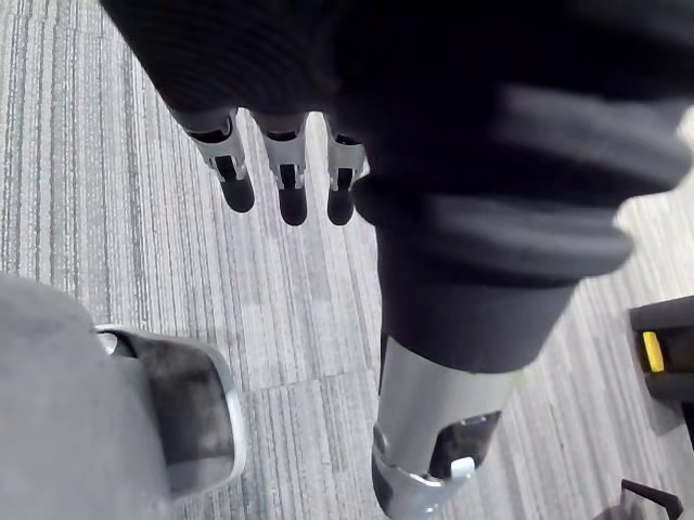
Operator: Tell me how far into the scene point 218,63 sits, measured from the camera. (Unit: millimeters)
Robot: It's 60 mm away.
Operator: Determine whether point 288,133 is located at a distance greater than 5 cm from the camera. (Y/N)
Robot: Y
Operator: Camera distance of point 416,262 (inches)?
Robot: 2.4 in from the camera.
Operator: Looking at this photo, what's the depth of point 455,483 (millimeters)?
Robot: Roughly 85 mm from the viewpoint.
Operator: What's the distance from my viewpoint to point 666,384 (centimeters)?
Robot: About 101.4 cm from the camera.
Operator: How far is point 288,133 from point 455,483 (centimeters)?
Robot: Just about 11.7 cm.
